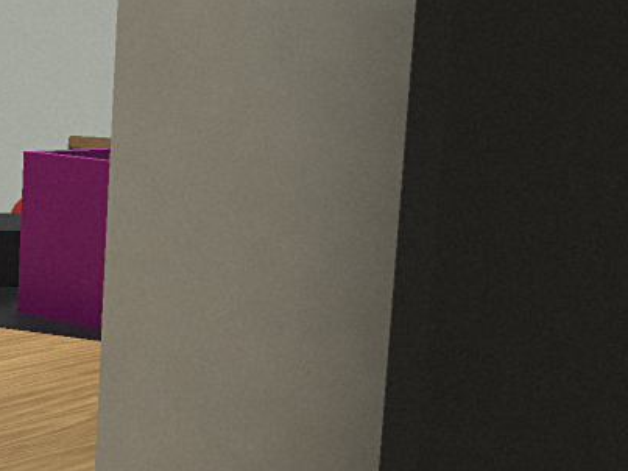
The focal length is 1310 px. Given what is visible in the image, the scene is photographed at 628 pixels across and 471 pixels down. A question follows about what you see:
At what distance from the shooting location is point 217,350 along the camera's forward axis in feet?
2.490

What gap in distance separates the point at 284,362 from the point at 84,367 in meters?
0.435

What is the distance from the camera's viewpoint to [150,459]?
76.9 centimetres

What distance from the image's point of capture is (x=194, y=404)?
764 mm

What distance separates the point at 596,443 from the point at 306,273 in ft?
0.711

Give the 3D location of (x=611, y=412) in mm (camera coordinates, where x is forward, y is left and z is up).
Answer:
(835, -184, -110)

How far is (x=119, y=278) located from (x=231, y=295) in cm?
6.6

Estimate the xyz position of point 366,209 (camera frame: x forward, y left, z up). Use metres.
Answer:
(0.745, -0.030, 0.014)

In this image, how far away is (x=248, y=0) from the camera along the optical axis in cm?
73.3

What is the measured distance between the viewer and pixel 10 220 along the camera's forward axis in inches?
61.58

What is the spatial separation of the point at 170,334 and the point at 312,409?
93mm

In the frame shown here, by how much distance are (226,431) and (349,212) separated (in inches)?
5.79

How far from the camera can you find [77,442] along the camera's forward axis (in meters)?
0.928

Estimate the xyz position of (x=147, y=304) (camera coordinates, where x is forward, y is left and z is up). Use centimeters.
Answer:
(75.7, 9.7, -4.1)

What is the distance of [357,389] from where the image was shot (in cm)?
75.8

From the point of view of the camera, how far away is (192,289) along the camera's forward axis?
2.477 feet

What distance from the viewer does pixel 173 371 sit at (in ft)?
2.499
